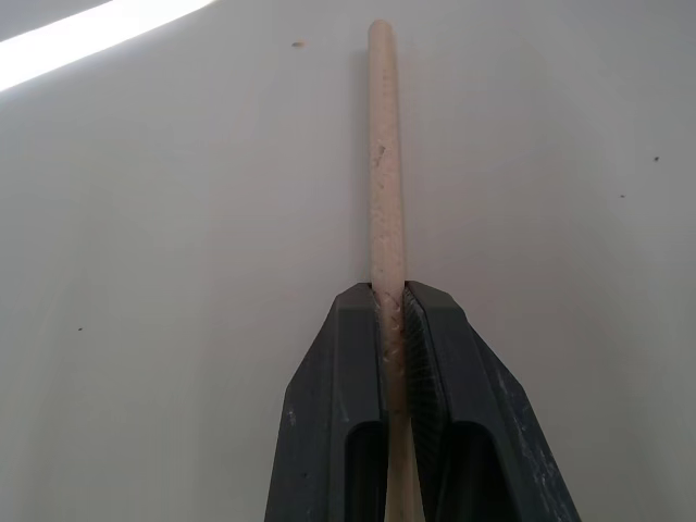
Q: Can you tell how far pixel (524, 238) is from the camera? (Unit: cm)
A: 10.9 centimeters
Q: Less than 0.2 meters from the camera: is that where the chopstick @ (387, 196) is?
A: yes
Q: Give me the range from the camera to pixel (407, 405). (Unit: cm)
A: 8.2 centimeters
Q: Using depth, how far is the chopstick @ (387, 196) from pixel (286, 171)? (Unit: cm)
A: 3.3 centimeters
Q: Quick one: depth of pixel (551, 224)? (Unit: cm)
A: 11.1 centimeters
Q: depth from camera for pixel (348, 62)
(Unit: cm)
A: 13.0 centimeters
